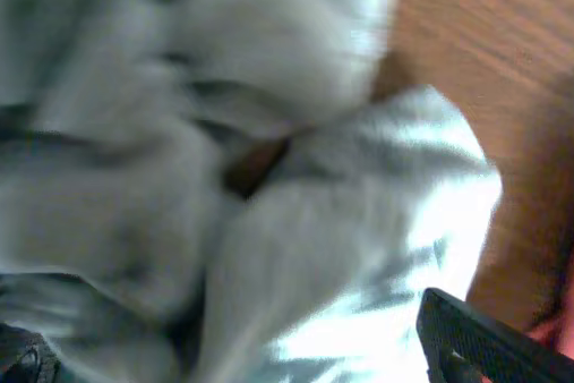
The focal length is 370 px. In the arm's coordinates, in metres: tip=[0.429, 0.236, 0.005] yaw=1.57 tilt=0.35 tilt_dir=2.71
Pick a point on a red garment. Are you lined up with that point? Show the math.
Red garment: at (571, 333)
Going straight down, the gripper lands at: (234, 292)
Error right in the picture ≈ 0.126 m
Error up in the picture ≈ -0.027 m
Picture right, in the arm's axes = (cos(yaw), sin(yaw)) = (cos(1.57), sin(1.57)) = (0.001, 1.000)
Picture up, in the arm's axes = (-sin(yaw), cos(yaw)) = (-1.000, 0.001)
Move = error right × picture right + error up × picture up = 0.126 × (0.001, 1.000) + (-0.027) × (-1.000, 0.001) = (0.027, 0.126) m
New position = tip + move = (0.429, 0.236) + (0.027, 0.126) = (0.456, 0.362) m
Length of the move = √(0.027² + 0.126²) = 0.129 m
Lined up (within 0.02 m)? 0.129 ≥ 0.02, so no
